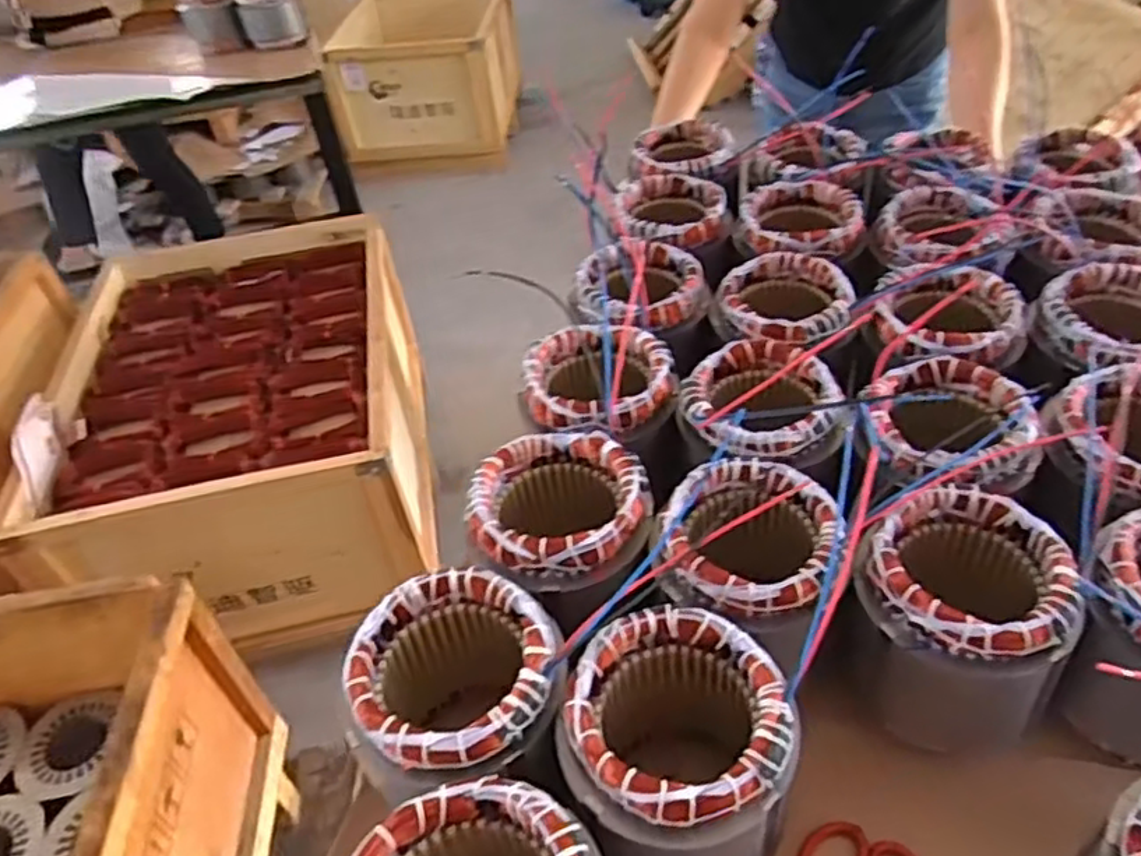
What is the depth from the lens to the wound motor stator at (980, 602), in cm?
61.5
